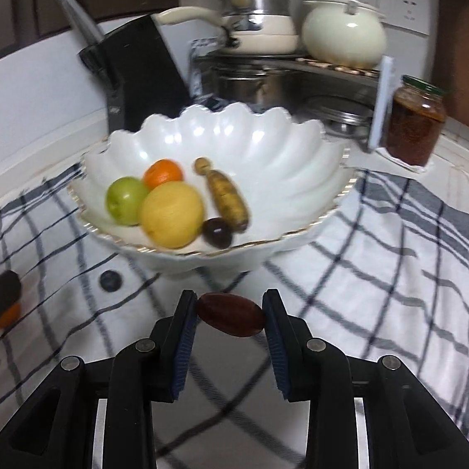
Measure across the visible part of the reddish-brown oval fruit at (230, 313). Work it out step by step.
Actual span ~ 1.9 cm
Edge pixels: (225, 333), (236, 295)
Span in pixels = sqrt((236 - 225)**2 + (333 - 295)**2) = 40 px
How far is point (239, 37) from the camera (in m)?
0.378
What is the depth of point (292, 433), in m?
0.119
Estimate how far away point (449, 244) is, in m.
0.214
